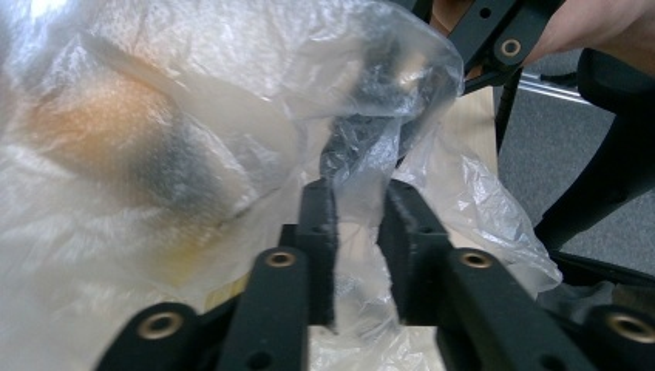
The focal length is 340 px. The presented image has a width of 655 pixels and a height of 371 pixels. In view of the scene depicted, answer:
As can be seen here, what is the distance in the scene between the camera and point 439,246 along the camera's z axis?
0.245 feet

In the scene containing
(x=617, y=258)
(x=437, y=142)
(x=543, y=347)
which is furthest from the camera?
(x=617, y=258)

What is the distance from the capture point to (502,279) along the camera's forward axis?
6.1 centimetres

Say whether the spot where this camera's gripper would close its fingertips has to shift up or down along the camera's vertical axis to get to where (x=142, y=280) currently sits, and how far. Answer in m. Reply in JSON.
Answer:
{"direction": "down", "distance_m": 0.044}

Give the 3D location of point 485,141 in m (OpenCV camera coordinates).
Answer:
(0.137, -0.038, 0.289)

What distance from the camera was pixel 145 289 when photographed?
182mm

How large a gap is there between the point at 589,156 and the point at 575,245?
1.048 ft

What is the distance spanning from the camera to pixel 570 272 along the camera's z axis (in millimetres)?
422

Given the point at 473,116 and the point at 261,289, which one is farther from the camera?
the point at 473,116

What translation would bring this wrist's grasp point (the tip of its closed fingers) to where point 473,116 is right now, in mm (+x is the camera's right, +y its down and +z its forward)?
(122, -70, 188)

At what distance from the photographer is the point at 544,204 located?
0.997 meters

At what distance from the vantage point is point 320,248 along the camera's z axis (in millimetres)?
74

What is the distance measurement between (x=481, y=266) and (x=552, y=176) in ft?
3.883

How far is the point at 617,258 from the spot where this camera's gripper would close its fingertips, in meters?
1.188

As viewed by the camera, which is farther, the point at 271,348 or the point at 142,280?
the point at 142,280

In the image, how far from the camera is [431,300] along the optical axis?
77mm

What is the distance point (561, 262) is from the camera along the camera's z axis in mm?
426

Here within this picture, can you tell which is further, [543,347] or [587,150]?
[587,150]

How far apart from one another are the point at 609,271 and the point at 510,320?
0.498 meters

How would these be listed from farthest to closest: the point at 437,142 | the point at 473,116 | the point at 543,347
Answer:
the point at 473,116 → the point at 437,142 → the point at 543,347

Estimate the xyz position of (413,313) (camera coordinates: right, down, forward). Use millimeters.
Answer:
(20, 29, 77)

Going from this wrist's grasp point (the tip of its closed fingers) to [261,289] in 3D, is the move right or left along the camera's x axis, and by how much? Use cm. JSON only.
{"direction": "left", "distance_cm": 2.1}

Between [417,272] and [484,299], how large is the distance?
0.81 inches

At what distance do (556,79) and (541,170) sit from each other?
0.401 m

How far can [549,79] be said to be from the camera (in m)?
1.205

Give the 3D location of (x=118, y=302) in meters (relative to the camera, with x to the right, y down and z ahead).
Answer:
(-0.114, 0.063, 0.181)
